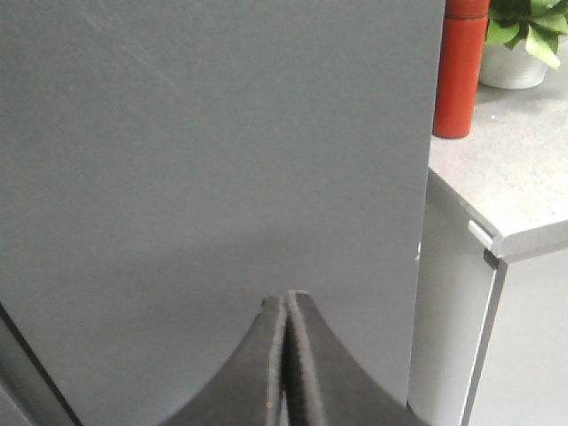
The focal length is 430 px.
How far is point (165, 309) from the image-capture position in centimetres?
47.3

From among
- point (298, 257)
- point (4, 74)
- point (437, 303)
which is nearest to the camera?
point (4, 74)

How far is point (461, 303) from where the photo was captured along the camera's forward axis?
70.4 cm

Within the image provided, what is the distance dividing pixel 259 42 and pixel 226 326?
0.320 meters

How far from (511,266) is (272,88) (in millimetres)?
412

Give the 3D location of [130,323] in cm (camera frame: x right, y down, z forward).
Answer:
(-16.9, 12.9, 47.3)

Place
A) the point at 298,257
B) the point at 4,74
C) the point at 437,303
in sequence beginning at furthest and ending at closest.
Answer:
the point at 437,303
the point at 298,257
the point at 4,74

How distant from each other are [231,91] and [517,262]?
44.1 centimetres

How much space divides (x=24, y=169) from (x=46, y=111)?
0.185ft

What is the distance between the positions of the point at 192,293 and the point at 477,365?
0.521 m

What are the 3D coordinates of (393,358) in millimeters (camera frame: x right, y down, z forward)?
(152, 222, 626)

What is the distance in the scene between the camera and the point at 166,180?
1.287ft

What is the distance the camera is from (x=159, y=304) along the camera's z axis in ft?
1.537

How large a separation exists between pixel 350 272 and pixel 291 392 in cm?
42.1

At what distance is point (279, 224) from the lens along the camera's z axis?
17.61 inches

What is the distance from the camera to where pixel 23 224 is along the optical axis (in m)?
0.384

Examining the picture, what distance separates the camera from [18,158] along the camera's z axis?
35.3 centimetres

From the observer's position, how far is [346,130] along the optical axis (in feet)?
1.335

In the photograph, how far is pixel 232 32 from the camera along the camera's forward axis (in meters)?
0.338

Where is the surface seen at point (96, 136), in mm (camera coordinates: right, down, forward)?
(-156, -55, 357)

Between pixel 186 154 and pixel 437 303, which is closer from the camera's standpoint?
pixel 186 154

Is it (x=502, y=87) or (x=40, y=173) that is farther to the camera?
(x=502, y=87)

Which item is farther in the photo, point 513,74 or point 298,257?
point 513,74
